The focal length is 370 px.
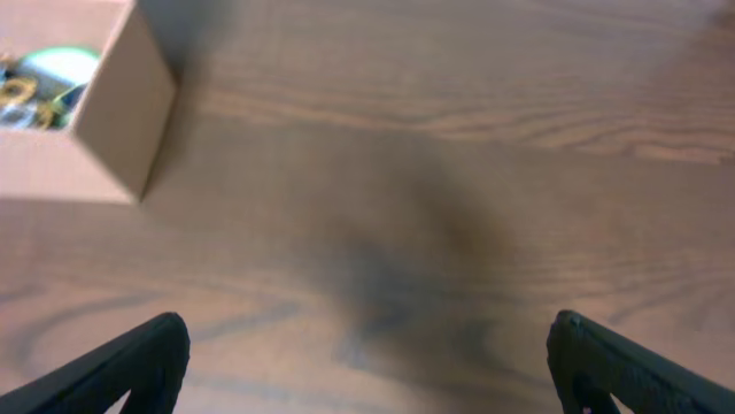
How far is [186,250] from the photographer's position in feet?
1.004

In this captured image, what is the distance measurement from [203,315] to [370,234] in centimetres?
14.8

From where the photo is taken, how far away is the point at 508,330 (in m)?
0.300

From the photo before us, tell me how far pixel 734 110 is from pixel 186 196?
0.619 metres

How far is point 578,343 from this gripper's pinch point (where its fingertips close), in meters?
0.049

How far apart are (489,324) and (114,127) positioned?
329mm

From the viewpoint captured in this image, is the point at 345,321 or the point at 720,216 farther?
the point at 720,216

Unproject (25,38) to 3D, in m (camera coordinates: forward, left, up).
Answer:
(0.321, 0.294, 0.145)

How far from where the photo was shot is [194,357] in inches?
10.64

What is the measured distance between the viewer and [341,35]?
44.0cm

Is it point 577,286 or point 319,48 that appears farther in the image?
point 319,48

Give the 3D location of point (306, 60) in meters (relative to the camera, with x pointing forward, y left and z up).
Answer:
(0.415, 0.065, 0.162)

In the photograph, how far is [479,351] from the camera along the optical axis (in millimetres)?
291

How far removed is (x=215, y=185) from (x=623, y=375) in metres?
0.327

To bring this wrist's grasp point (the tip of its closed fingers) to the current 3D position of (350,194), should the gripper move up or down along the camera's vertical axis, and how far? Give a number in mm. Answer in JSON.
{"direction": "up", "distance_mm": 45}

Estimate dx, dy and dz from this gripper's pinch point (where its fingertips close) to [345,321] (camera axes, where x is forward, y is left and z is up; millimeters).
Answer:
(197, 15, -56)

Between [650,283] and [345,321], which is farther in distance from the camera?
[650,283]

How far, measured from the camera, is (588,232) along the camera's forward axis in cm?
34.9

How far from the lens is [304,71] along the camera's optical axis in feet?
1.339

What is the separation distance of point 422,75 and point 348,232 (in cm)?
21.2

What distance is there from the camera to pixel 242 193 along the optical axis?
334 millimetres

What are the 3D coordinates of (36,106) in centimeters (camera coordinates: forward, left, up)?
(28.1, 25.0, 7.5)

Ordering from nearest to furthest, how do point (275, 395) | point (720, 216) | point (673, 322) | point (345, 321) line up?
1. point (275, 395)
2. point (345, 321)
3. point (673, 322)
4. point (720, 216)

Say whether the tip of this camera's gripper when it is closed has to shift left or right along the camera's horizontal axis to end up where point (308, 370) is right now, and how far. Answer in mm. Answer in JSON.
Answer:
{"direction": "left", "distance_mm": 41}

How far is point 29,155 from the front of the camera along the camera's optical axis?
0.255 metres

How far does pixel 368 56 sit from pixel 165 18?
237 millimetres

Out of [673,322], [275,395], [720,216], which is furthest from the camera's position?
[720,216]
